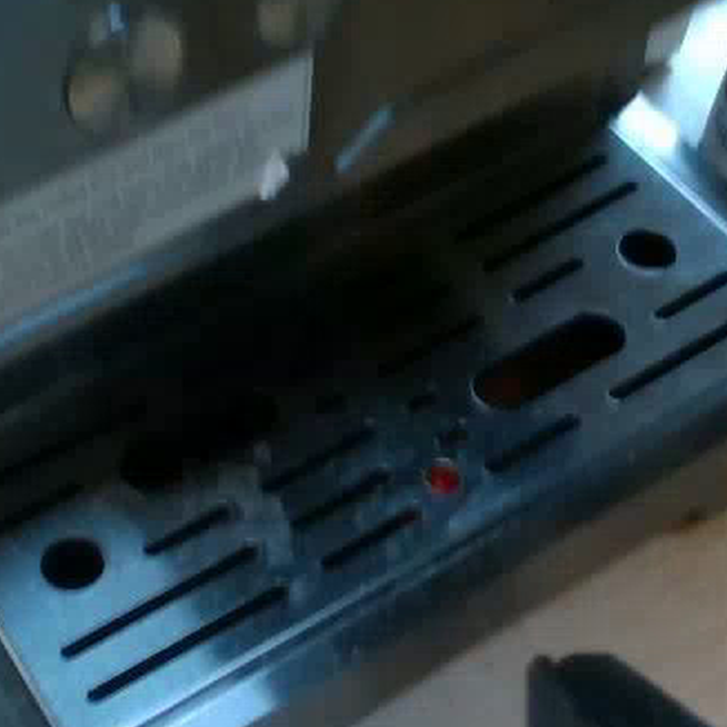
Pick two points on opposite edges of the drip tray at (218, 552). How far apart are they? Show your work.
Actual size ≈ 12.9 cm
Edge pixels: (316, 275), (503, 621)
Apparent size = sqrt((503 - 316)^2 + (621 - 275)^2) = 393 px
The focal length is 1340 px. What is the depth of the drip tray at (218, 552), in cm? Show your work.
Depth = focal length * actual size / apparent size = 1340 * 12.9 / 393 = 44.0 cm
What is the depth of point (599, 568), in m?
0.457
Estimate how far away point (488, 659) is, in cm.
44.0
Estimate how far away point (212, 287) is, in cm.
44.0
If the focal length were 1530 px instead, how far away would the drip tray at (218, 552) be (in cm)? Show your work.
Depth = focal length * actual size / apparent size = 1530 * 12.9 / 393 = 50.2 cm
